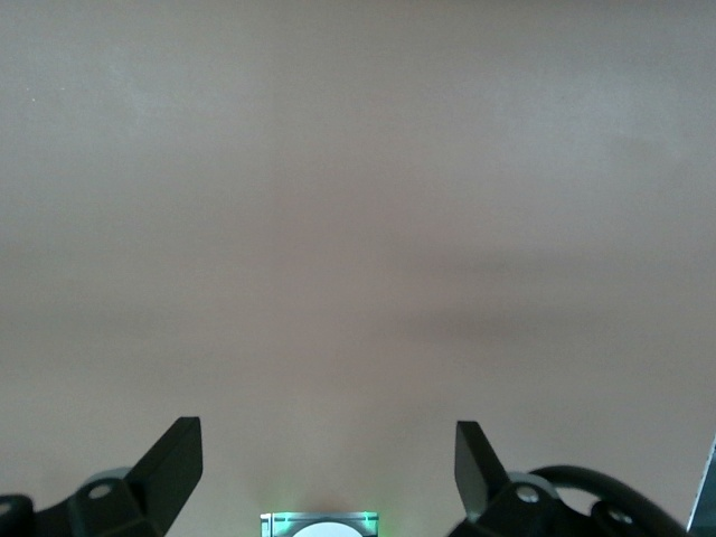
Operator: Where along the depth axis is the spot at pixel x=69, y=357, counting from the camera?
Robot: approximately 624 mm
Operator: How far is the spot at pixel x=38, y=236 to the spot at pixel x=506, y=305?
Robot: approximately 665 mm
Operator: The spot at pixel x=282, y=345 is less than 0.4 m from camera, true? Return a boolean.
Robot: false
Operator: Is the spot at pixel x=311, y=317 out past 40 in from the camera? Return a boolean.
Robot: false
